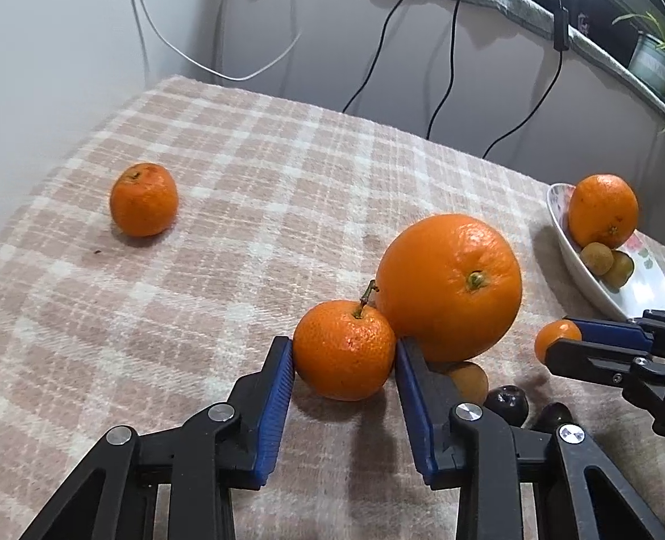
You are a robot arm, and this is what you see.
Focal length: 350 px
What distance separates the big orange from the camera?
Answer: 11.6 centimetres
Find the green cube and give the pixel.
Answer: not in the image
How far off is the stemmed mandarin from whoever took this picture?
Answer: 10.8 centimetres
